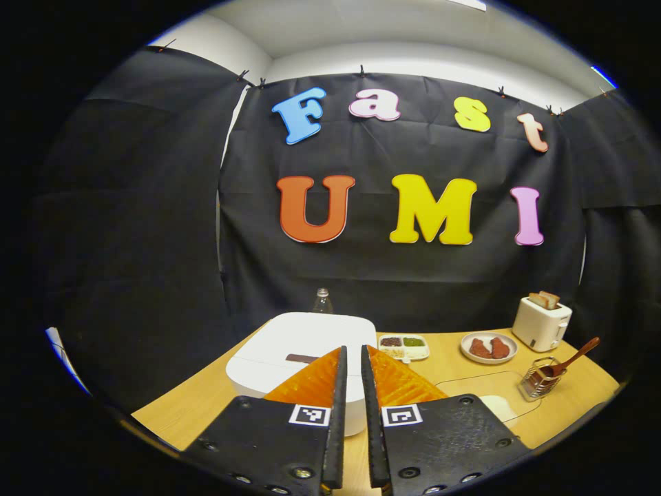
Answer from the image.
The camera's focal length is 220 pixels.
Need depth of the spot at pixel [415, 366] from the camera.
approximately 0.460 meters
Can you measure the spot at pixel [508, 329] to the spot at pixel [415, 366]?
approximately 0.428 meters
Who's farther from the camera here, the spot at pixel [412, 102] or the spot at pixel [508, 329]?
the spot at pixel [412, 102]
Compute the depth of the spot at pixel [293, 113] in camera coordinates.
approximately 0.824 meters
